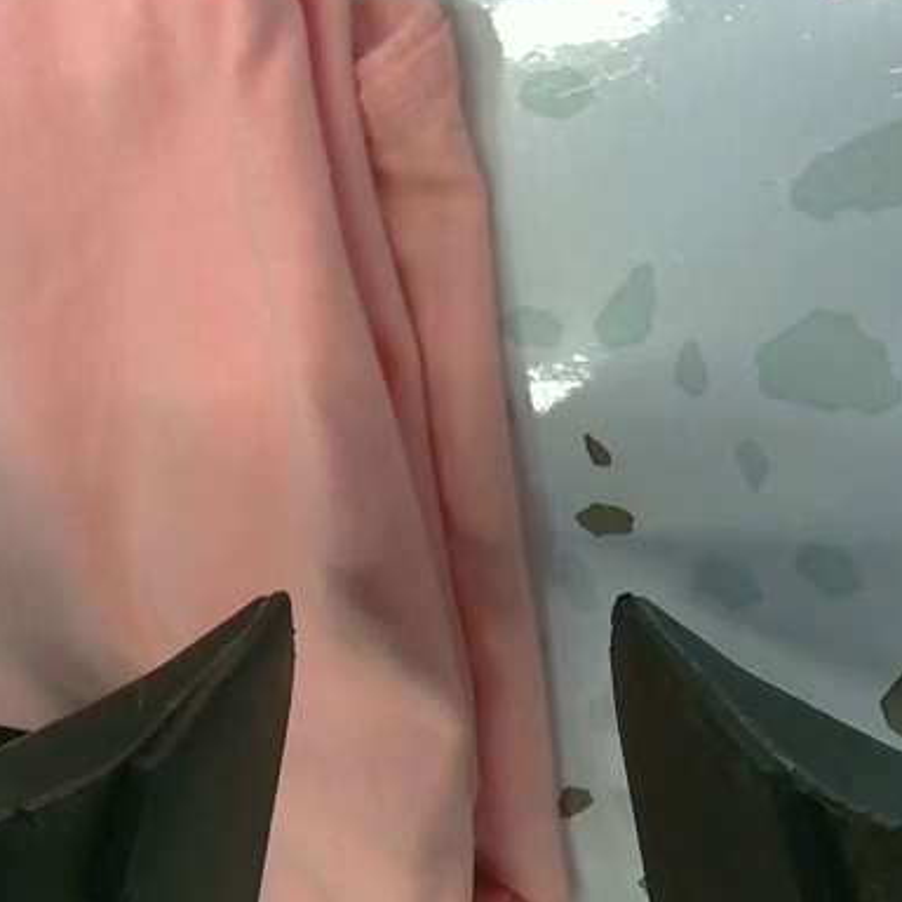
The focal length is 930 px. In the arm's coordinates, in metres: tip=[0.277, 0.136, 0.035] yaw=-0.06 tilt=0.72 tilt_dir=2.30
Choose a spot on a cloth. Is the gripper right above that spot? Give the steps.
Cloth: at (88, 233)
Spot straight below the gripper: (513, 569)
Error right in the image ≈ -0.088 m
Error up in the image ≈ 0.054 m
Image right, in the arm's axes = (cos(yaw), sin(yaw)) = (cos(-0.06), sin(-0.06)) = (0.998, -0.060)
Image up, in the arm's axes = (-sin(yaw), cos(yaw)) = (0.060, 0.998)
Move = error right × image right + error up × image up = -0.088 × (0.998, -0.060) + 0.054 × (0.060, 0.998) = (-0.085, 0.059) m
Target = tip + move = (0.277, 0.136) + (-0.085, 0.059) = (0.192, 0.195) m
Length of the move = √((-0.085)² + 0.059²) = 0.103 m
Lined up (within 0.02 m)? 0.103 ≥ 0.02, so no
